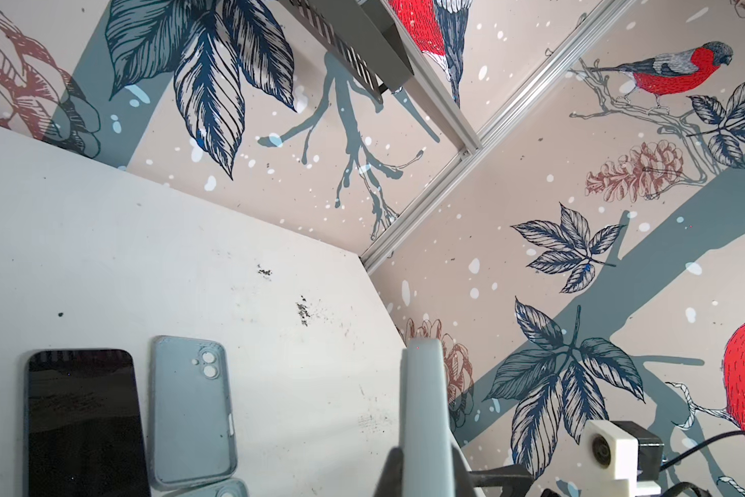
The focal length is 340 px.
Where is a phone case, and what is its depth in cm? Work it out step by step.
Position in the image: (194, 436)
Edges: (193, 339), (194, 485)
Span in the image = √((194 - 193)² + (485 - 339)²) = 146 px
True span ≈ 15.0 cm
Distance = focal length · true span / span in the image = 340 · 15.0 / 146 = 34.9 cm
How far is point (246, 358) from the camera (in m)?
0.453
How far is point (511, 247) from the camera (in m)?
0.784
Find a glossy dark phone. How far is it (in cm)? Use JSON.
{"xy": [88, 494], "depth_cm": 25.9}
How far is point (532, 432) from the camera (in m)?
0.697
